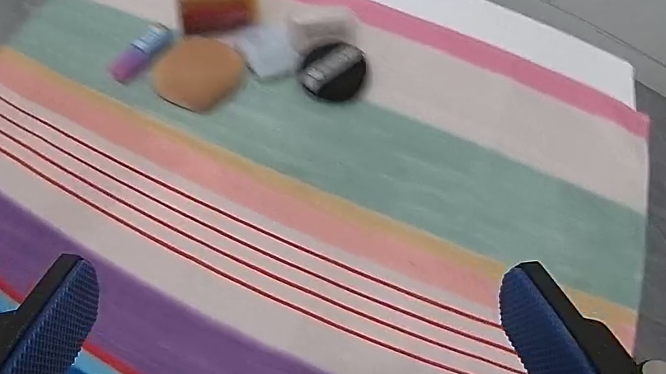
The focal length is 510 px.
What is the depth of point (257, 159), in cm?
34.2
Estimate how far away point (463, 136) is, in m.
0.363
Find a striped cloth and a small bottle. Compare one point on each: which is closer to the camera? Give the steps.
Striped cloth: at (300, 368), depth: about 26.0 cm
Small bottle: at (158, 37), depth: about 38.4 cm
Compare the depths: 26.0 < 38.4
Answer: striped cloth
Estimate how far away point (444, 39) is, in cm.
42.4
